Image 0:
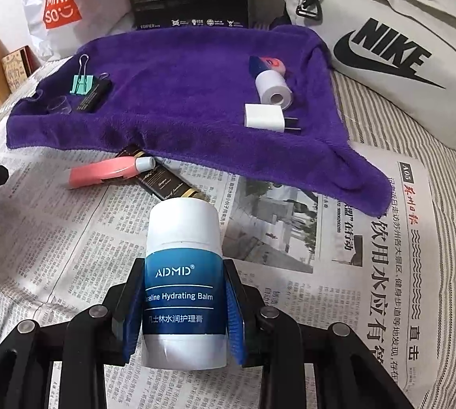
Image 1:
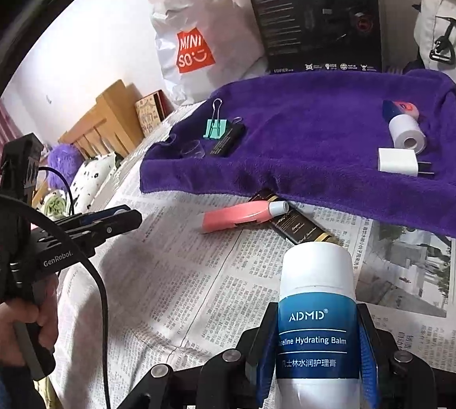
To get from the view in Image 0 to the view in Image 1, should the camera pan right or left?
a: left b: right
a
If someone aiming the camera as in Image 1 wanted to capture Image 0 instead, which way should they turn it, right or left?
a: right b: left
a
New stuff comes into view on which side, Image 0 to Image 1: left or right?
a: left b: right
a
